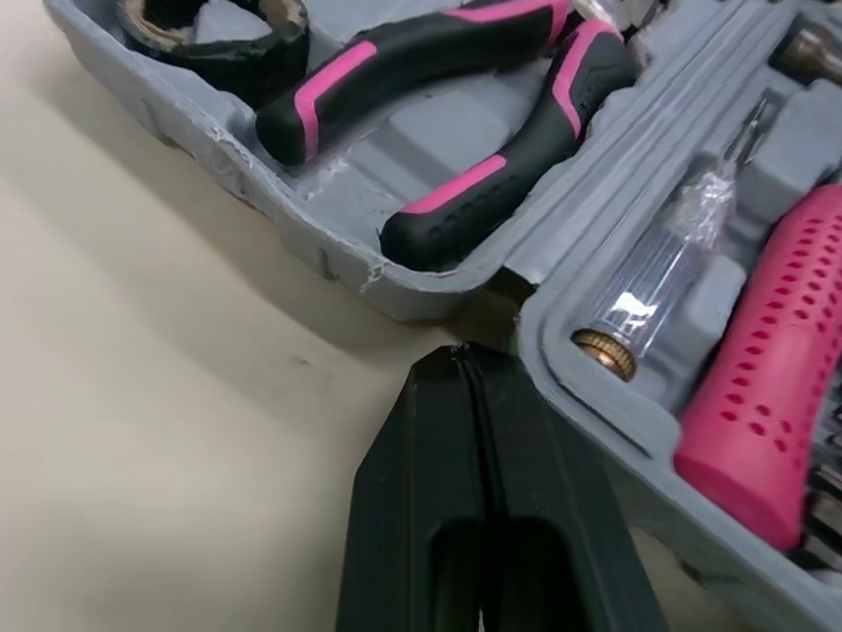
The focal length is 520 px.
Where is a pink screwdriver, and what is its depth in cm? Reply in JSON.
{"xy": [750, 418], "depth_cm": 8.4}
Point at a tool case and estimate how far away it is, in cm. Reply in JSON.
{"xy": [708, 49], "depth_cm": 14.1}
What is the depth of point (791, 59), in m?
0.16
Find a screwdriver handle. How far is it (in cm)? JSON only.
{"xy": [437, 229], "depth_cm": 9.6}
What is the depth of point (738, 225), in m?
0.13
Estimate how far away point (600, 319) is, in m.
0.09
